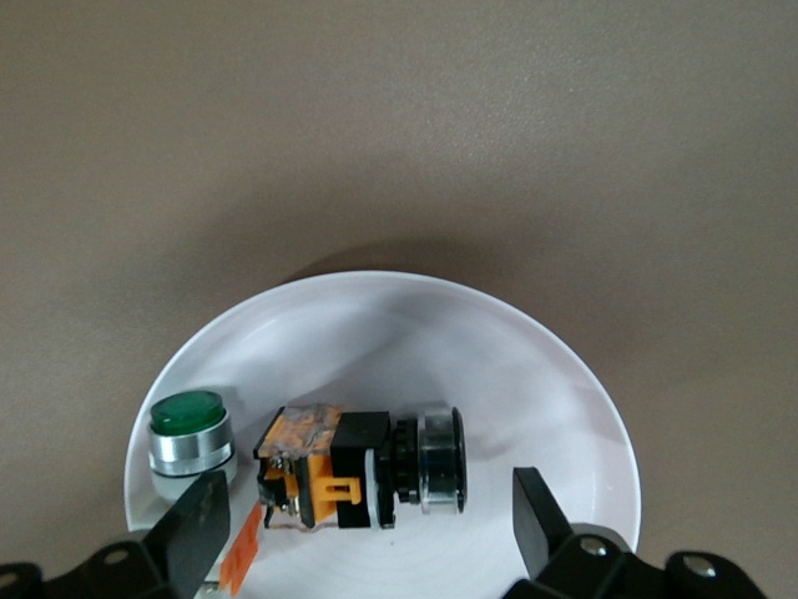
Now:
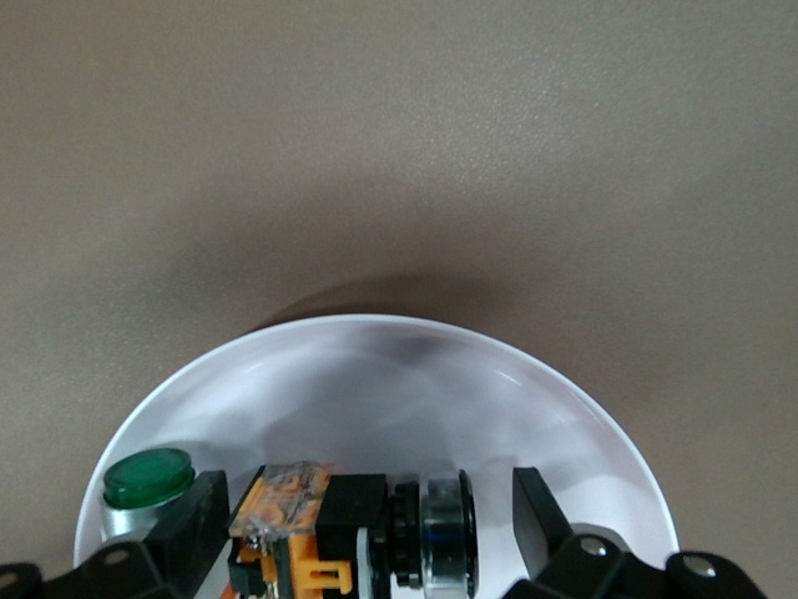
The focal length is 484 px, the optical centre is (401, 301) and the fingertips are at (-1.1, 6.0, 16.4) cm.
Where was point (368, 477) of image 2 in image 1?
[373, 413]
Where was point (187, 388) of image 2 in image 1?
[217, 339]
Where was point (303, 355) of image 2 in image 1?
[317, 308]
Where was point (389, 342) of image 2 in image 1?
[393, 297]
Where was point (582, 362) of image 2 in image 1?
[560, 315]
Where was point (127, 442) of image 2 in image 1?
[167, 385]
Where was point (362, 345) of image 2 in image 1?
[369, 300]
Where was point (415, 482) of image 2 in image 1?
[414, 418]
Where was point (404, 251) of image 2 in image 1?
[405, 218]
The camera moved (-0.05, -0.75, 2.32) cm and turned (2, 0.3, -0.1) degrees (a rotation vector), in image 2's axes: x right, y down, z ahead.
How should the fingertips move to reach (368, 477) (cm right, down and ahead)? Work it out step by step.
In image 1: (373, 413)
Lens distortion: small
Without the rotation = (373, 413) rotated by (-2, -0.3, 0.1) degrees = (370, 431)
Shift in y = 431 - 477 = -46 px
Pixels from centre = 431 - 301 = 130 px
Depth = (focal length * move down - pixels from centre * move ahead) / shift = (484 * (-0.75) - 130 * 2.32) / (-46) = (-363 - 301.6) / (-46) = -664.6 / (-46) = 14.4 cm
Right of the camera = (x - centre x) * depth / focal length = (368 - 401) * 14.4 / 484 = -1.0 cm
Down from the camera = (y - centre y) * depth / focal length = (477 - 301) * 14.4 / 484 = 5.2 cm
Offset = (right, down, depth) - fingertips = (-1.0, 5.2, 14.4) - (-1.1, 6.0, 16.4) = (0.1, -0.8, -2.0) cm
Would the fingertips close on that exact spot? yes
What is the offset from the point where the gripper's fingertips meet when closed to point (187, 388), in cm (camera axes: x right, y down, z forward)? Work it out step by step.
In image 1: (217, 339)
Lens distortion: small
Without the rotation = (217, 339) rotated by (-2, -0.3, 0.1) degrees = (213, 356)
Shift in y = 356 - 388 = -32 px
Pixels from centre = 356 - 301 = 55 px
Depth = (focal length * move down - pixels from centre * move ahead) / shift = (484 * (-0.75) - 55 * 2.32) / (-32) = (-363 - 127.6) / (-32) = -490.6 / (-32) = 15.3 cm
Right of the camera = (x - centre x) * depth / focal length = (187 - 401) * 15.3 / 484 = -6.8 cm
Down from the camera = (y - centre y) * depth / focal length = (388 - 301) * 15.3 / 484 = 2.8 cm
Offset = (right, down, depth) - fingertips = (-6.8, 2.8, 15.3) - (-1.1, 6.0, 16.4) = (-5.7, -3.2, -1.1) cm
Would the fingertips close on that exact spot? no
